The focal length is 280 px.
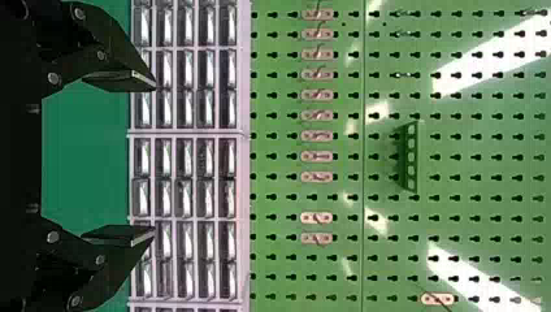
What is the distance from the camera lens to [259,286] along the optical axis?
0.695m

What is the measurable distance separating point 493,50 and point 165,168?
2.628ft

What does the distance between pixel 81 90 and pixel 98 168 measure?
0.414 ft

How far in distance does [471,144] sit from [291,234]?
488 millimetres

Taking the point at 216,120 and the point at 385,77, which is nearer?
the point at 216,120

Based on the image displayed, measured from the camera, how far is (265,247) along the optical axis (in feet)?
2.277

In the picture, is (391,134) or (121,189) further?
(391,134)

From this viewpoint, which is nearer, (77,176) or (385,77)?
(77,176)

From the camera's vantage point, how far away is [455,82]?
67.5 centimetres

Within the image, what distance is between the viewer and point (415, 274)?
2.240 ft

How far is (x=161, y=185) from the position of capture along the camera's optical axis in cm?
54.4

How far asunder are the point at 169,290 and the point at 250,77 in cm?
50.8

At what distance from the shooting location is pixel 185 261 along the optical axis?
1.780 feet

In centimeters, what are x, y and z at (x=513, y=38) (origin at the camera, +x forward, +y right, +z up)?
(66.9, 57.2, 29.0)

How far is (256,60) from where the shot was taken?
692 millimetres

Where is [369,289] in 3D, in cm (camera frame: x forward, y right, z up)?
(68.7, 22.8, -32.2)

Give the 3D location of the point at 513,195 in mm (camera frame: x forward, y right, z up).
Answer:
(673, 575, -90)

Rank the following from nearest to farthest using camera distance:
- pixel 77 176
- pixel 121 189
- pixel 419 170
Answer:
pixel 77 176 → pixel 121 189 → pixel 419 170

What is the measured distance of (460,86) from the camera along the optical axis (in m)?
0.675

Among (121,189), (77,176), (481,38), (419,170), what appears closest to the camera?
(77,176)

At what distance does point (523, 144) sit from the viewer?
0.671m

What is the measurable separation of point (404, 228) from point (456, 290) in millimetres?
200

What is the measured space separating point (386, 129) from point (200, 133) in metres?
0.438
